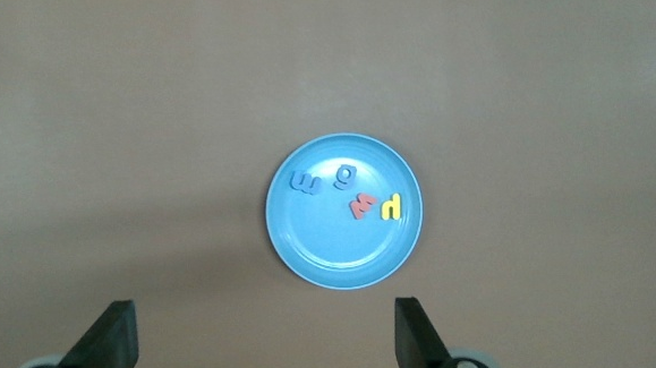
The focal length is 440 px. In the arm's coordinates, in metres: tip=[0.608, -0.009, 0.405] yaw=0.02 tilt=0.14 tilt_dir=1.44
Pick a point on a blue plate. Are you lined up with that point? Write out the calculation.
Blue plate: pixel (344, 197)
Spot straight below the gripper: (278, 198)
Offset right in the picture ~ 0.086 m
Offset up in the picture ~ -0.002 m
Picture right, in the arm's axes = (cos(yaw), sin(yaw)) = (cos(0.02), sin(0.02)) = (1.000, 0.020)
Picture up, in the arm's axes = (-sin(yaw), cos(yaw)) = (-0.020, 1.000)
Move = offset right * picture right + offset up * picture up = 0.086 * (1.000, 0.020) + (-0.002) * (-0.020, 1.000) = (0.086, 0.000) m
Target = tip + move = (0.608, -0.009) + (0.086, 0.000) = (0.694, -0.009) m
Distance to move = sqrt(0.086**2 + 0.000**2) = 0.086 m
Lined up (within 0.02 m)? 0.086 >= 0.02, so no
